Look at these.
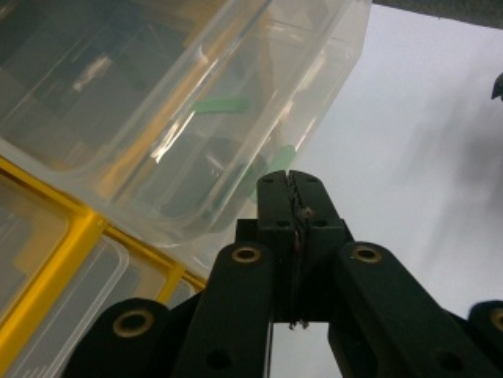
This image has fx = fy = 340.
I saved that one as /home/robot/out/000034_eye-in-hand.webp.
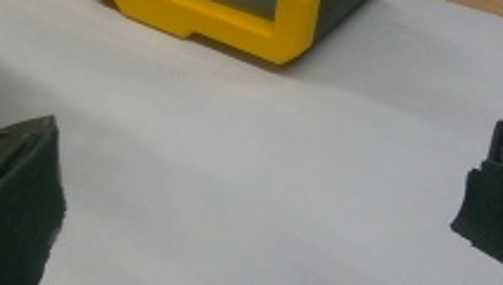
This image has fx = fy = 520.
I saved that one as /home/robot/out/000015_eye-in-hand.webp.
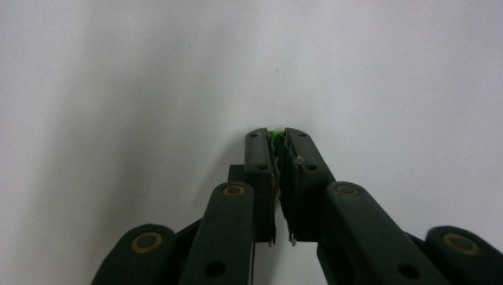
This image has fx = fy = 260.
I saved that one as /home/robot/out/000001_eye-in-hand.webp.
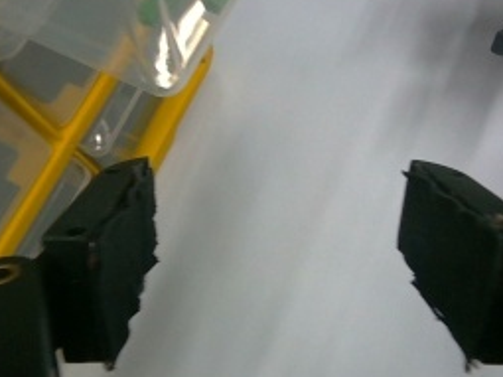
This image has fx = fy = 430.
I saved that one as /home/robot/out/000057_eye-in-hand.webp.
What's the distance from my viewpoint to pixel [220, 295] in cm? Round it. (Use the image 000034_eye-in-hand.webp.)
6
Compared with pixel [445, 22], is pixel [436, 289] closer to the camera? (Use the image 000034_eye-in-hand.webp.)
Yes.
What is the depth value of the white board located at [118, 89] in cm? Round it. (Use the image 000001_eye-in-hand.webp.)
11
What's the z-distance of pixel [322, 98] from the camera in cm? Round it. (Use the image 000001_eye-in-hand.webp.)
11
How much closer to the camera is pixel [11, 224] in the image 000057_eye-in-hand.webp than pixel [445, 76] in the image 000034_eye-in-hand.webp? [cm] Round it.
19
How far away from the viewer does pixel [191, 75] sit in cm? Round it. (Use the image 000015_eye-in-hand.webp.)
28
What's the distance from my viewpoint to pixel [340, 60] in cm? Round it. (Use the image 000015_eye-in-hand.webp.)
31
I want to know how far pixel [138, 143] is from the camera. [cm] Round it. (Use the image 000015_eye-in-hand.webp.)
24
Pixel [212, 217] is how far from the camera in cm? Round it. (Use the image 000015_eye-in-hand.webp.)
21
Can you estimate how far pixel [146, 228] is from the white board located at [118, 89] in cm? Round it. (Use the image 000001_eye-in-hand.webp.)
7
